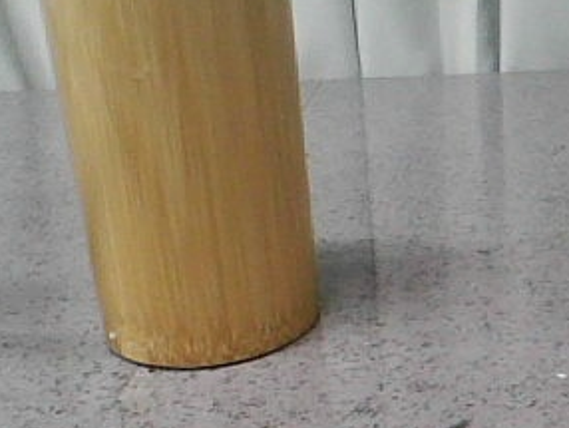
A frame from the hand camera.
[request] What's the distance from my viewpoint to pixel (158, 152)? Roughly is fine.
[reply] about 13 inches
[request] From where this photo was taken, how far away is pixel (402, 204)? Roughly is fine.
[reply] about 19 inches
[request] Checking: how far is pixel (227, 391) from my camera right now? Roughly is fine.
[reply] about 13 inches
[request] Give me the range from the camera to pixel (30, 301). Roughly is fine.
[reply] about 17 inches
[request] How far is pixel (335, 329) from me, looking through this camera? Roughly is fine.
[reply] about 14 inches
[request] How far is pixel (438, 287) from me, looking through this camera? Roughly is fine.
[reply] about 15 inches
